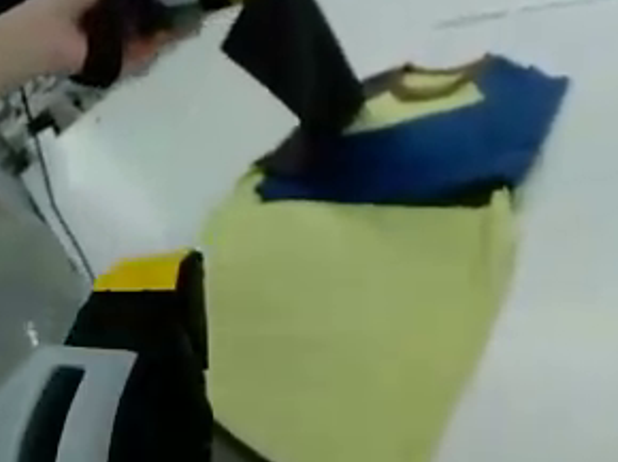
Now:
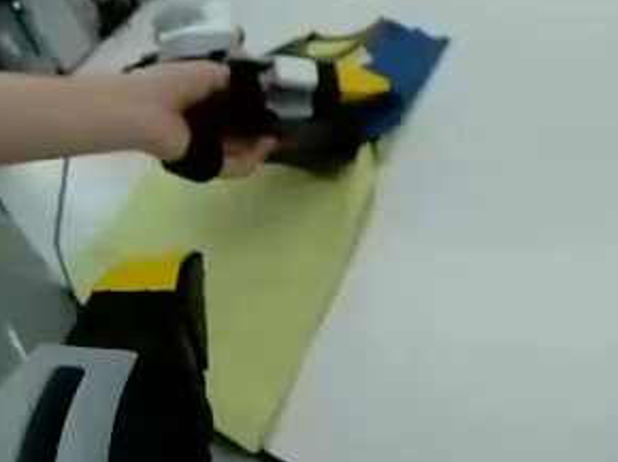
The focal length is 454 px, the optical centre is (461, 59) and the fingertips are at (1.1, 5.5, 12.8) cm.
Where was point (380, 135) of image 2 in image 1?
[515, 181]
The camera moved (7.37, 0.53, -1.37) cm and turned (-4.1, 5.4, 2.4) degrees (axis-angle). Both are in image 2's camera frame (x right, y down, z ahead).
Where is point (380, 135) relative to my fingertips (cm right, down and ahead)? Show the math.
Match in image 1: (515, 181)
Lens distortion: small
With the camera's turn undone = (515, 181) rotated by (4.1, -5.4, -2.4) degrees = (476, 145)
Disparity in x = 476 − 380 = 96 px
Pixels from centre = 476 − 461 = 15 px
Depth = (focal length × move right − pixels from centre × move ahead) ÷ disparity = (454 × 7.37 − 15 × (-1.37)) ÷ 96 = (3345.98 − (-20.55)) ÷ 96 = 3366.53 ÷ 96 = 35.1 cm
Right of the camera ≈ -6.4 cm
Down from the camera ≈ 6.0 cm
From the fingertips = (right, down, depth) − fingertips = (-6.4, 6.0, 35.1) − (1.1, 5.5, 12.8) = (-7.5, 0.5, 22.3) cm
Would closing now pinch that exact spot? no
